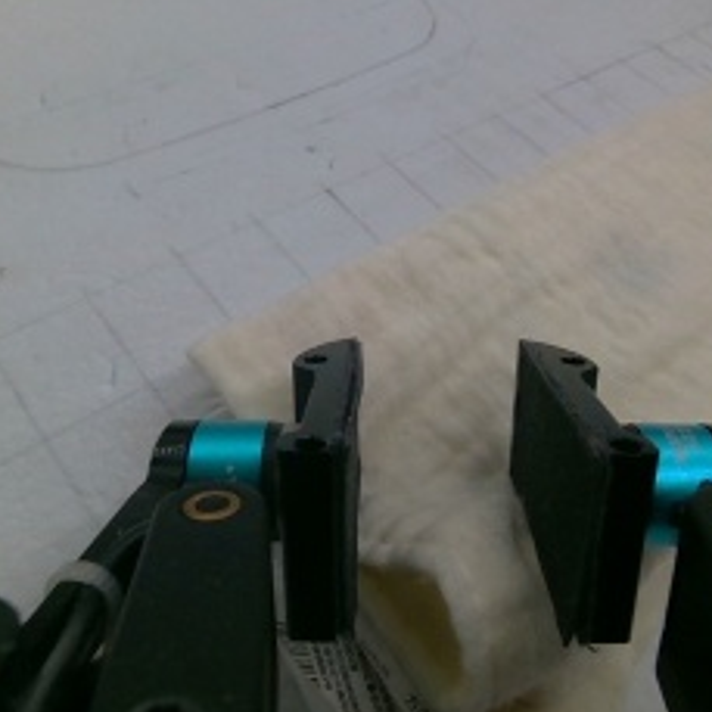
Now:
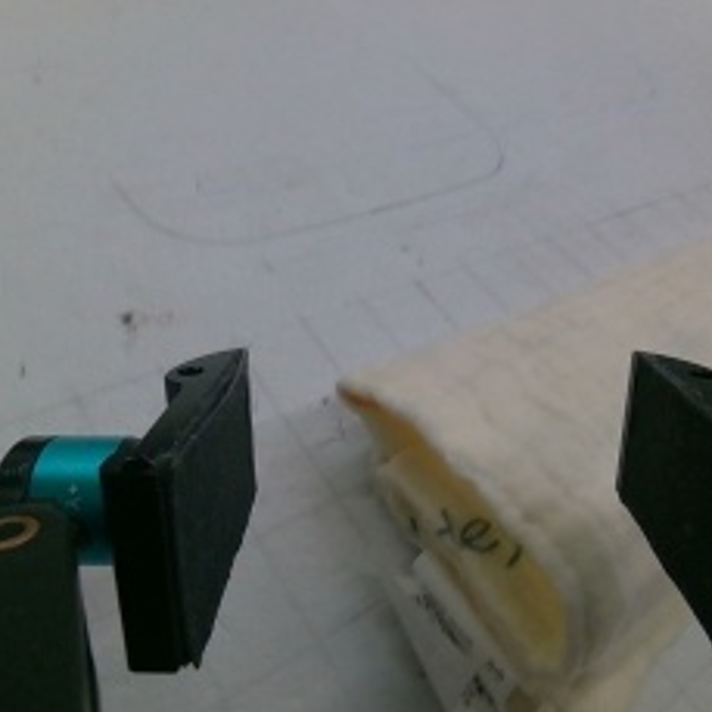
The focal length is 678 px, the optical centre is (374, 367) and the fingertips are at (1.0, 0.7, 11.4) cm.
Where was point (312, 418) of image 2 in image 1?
[187, 381]
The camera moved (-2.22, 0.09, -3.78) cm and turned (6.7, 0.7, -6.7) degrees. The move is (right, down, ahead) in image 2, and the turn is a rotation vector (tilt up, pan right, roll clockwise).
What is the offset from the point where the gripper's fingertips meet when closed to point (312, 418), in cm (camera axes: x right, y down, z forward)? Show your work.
Same point in image 1: (187, 381)
Lens distortion: small
With the camera's turn undone = (187, 381) rotated by (-6.7, -0.7, 6.7) degrees = (172, 438)
Shift in x = 172 - 312 = -140 px
Pixels from centre = 172 - 374 = -202 px
Depth = (focal length * move right - pixels from centre * move ahead) / shift = (678 * (-2.22) - (-202) * (-3.78)) / (-140) = (-1505.16 - 763.56) / (-140) = -2268.72 / (-140) = 16.2 cm
Right of the camera = (x - centre x) * depth / focal length = (312 - 374) * 16.2 / 678 = -1.5 cm
Down from the camera = (y - centre y) * depth / focal length = (418 - 367) * 16.2 / 678 = 1.2 cm
From the fingertips = (right, down, depth) - fingertips = (-1.5, 1.2, 16.2) - (1.0, 0.7, 11.4) = (-2.5, 0.5, 4.8) cm
Would closing now pinch that exact spot? no
